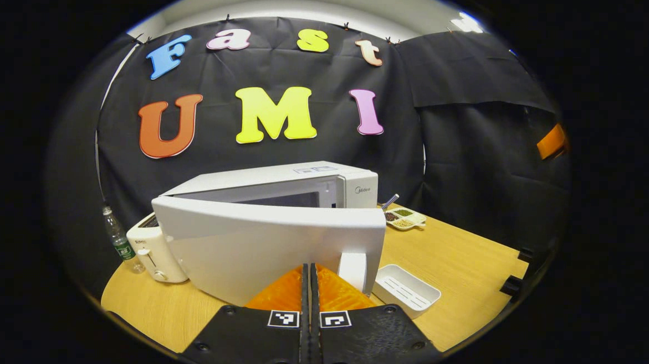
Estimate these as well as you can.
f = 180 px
Query: Depth-wise, how much farther is the point at (420, 156) than the point at (240, 262), in m? Leave out the unit.
Result: 0.825
Query: What's the depth to the point at (439, 123), in m? Leave out the unit.
Result: 0.812
Query: How distant is the point at (420, 156) from the point at (240, 262), in m? Leave out the unit.
Result: 1.111
Query: Which one is closer to the lens, the point at (389, 234) or the point at (279, 236), in this image?
Result: point at (279, 236)
Query: which one closer to camera, the point at (180, 118) or the point at (249, 78)?
Result: point at (180, 118)
Query: Using depth, how far is the point at (180, 118) from the point at (389, 234), in m? Leave out the unit.
Result: 0.893
